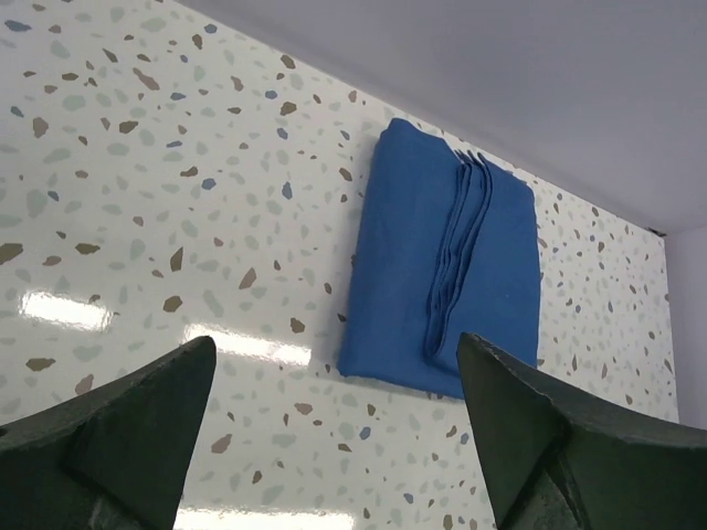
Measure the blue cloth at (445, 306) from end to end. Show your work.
True size ≈ 28.5 cm
Opposite edges: (431, 391), (471, 158)
Size in the image = sqrt((471 - 431)^2 + (391 - 158)^2) = 236 px
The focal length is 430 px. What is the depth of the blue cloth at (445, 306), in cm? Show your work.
Distance from the camera = focal length * true size / size in the image = 430 * 28.5 / 236 = 51.9 cm
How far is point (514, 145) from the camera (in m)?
0.69
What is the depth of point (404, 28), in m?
0.51
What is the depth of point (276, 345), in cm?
46.1
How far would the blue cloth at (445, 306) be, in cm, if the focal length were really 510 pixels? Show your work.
Distance from the camera = focal length * true size / size in the image = 510 * 28.5 / 236 = 61.6 cm
